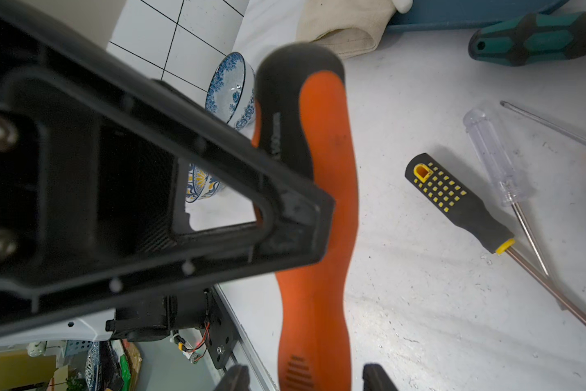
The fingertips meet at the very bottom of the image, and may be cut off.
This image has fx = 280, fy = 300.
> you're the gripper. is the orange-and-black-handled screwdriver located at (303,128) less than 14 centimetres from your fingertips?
yes
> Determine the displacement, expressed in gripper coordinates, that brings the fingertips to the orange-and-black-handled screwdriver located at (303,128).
left 0.1 centimetres, up 7.7 centimetres and forward 0.9 centimetres
